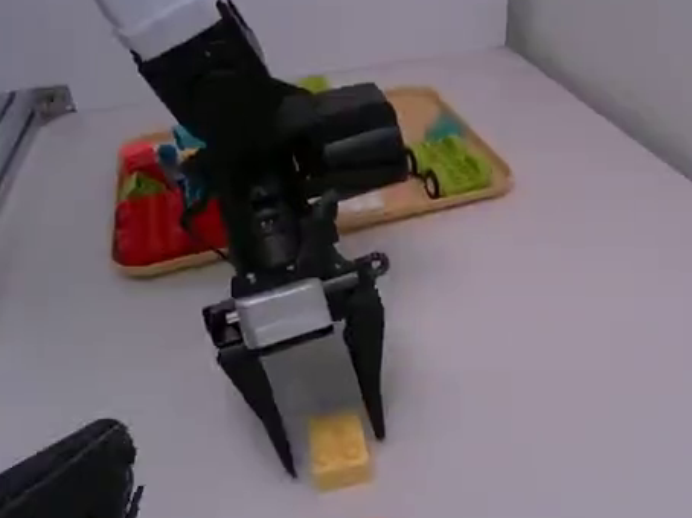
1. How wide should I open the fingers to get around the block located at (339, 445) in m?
The block located at (339, 445) has a width of 0.031 meters.
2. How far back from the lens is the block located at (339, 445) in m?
Looking through the camera, the block located at (339, 445) is about 0.342 meters away.
